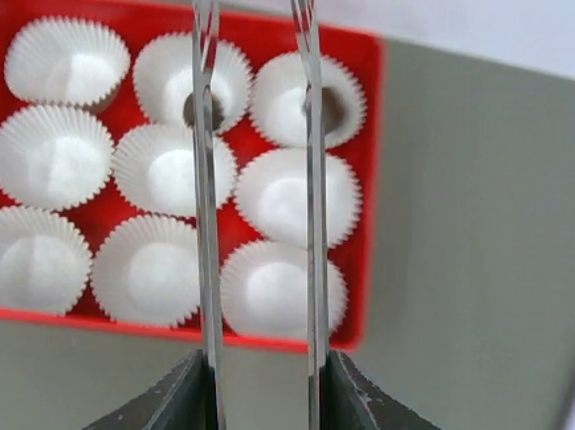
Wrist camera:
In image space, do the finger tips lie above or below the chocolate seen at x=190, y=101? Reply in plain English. In the 2D image, the finger tips are below the chocolate seen at x=190, y=101.
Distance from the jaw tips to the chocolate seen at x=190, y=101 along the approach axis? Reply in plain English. Measured along the approach axis, the fingertips are short of the chocolate seen at x=190, y=101 by 245 mm.
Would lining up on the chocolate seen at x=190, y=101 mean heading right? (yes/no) no
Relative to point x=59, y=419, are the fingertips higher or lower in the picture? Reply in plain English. The fingertips are higher in the picture.
